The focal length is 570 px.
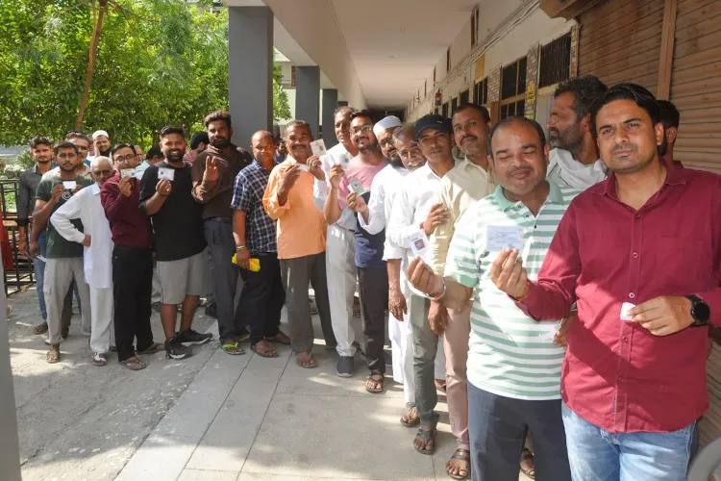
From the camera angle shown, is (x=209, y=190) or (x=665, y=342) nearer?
(x=665, y=342)

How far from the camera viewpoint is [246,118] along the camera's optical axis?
6484mm

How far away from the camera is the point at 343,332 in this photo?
4.59m

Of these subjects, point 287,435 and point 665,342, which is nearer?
point 665,342

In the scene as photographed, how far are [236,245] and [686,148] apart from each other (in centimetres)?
354

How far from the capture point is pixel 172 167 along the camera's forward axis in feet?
15.9

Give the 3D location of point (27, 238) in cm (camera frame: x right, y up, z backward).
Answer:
(-386, 3, -658)

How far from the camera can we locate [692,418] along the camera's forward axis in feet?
5.64

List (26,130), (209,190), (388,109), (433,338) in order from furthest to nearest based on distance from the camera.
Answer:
(388,109) > (26,130) > (209,190) > (433,338)

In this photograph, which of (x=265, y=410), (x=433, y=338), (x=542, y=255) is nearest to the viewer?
(x=542, y=255)

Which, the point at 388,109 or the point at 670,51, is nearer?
the point at 670,51

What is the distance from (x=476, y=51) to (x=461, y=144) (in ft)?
30.7

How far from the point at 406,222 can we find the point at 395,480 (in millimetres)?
1477

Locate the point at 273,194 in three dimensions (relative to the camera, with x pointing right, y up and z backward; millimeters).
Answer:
(-702, 369, -4578)

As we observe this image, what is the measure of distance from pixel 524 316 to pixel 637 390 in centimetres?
48

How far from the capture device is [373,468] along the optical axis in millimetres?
3234

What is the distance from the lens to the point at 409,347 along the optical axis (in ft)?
12.1

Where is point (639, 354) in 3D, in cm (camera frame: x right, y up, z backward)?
(85, -35, -173)

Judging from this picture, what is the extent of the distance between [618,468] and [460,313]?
45.0 inches

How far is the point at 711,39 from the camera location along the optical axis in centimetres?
355

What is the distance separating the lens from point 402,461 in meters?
3.32

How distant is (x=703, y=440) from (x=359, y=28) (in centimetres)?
1290

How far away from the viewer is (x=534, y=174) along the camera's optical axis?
7.25ft
